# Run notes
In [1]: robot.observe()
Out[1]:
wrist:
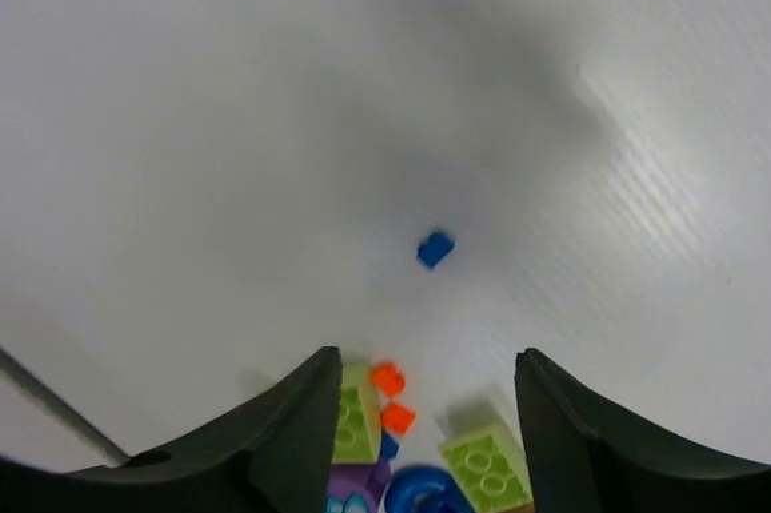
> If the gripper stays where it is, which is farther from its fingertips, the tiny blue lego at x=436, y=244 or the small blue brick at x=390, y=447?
small blue brick
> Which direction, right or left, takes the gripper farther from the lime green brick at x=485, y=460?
left
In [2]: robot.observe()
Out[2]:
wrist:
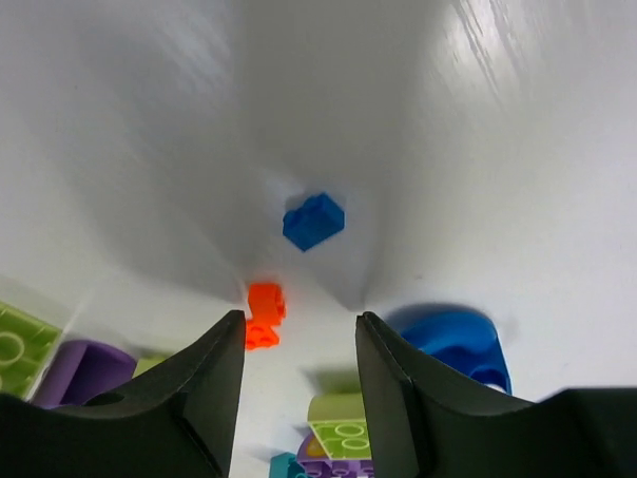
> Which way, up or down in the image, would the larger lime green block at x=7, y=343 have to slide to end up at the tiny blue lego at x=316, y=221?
up
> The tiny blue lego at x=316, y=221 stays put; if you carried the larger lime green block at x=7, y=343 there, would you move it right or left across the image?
right
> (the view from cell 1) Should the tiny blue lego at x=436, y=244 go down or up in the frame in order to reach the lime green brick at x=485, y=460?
down
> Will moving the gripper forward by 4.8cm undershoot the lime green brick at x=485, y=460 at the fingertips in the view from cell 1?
No
